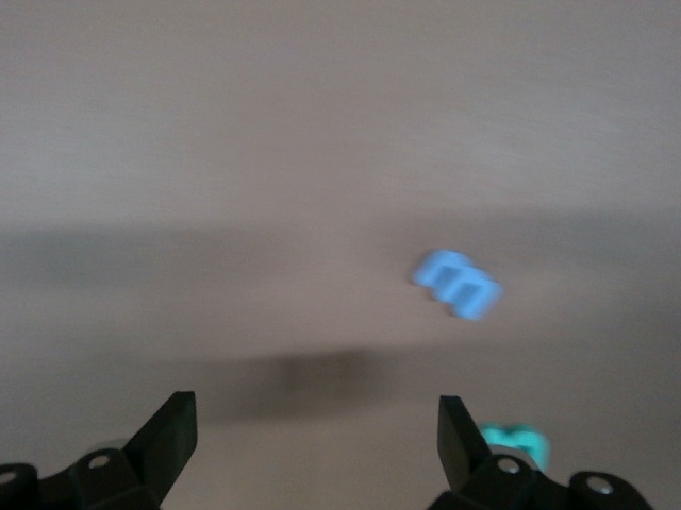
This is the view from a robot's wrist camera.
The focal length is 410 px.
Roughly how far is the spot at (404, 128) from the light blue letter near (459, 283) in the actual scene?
8.2 cm

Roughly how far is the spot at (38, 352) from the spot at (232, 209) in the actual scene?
12.6 cm

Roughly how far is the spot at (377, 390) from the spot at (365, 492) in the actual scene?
6.1 cm

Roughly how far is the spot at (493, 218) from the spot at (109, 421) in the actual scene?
23.0 cm

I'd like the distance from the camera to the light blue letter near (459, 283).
20.8 cm

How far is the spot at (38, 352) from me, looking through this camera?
21.2 cm

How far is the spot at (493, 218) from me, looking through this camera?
21.2 cm

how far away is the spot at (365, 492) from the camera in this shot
23.1 cm

